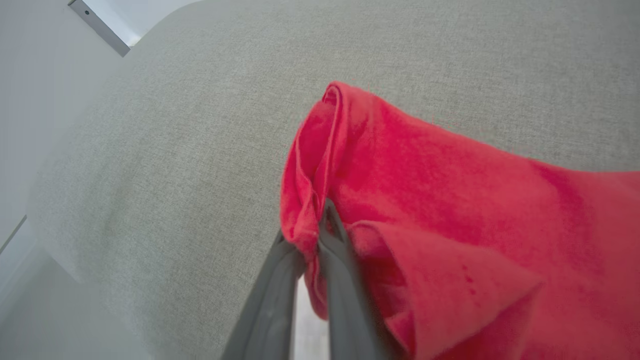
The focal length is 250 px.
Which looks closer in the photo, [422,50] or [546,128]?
[546,128]

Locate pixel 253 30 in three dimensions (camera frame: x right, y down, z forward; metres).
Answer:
(-0.084, -0.213, 0.310)

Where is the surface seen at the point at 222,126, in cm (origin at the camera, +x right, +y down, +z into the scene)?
(-9.7, -7.2, 24.6)

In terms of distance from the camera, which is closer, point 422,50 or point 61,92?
point 422,50

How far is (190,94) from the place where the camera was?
0.937 ft

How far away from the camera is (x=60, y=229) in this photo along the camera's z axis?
0.289 m

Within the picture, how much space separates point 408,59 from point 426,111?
0.062 meters

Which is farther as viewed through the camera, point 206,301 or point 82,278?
point 82,278

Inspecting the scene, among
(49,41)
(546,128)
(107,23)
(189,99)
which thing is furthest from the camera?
(107,23)

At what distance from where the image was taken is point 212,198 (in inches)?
8.59

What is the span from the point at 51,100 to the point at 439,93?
1.175 metres

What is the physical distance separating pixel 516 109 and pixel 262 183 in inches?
7.66

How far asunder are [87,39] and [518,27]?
1.292 m

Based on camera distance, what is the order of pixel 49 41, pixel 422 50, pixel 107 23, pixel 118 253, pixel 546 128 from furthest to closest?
pixel 107 23 → pixel 49 41 → pixel 118 253 → pixel 422 50 → pixel 546 128

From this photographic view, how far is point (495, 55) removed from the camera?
0.632 feet

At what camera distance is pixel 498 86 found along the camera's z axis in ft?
0.586

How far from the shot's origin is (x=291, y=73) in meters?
0.247

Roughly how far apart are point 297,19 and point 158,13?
74.8cm

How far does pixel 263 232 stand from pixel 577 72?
258mm

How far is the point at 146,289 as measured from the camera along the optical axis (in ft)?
0.702

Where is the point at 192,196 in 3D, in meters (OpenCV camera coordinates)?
(-0.117, -0.002, 0.226)

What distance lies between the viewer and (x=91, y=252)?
0.253 metres

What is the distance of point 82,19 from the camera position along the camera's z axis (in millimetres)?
830
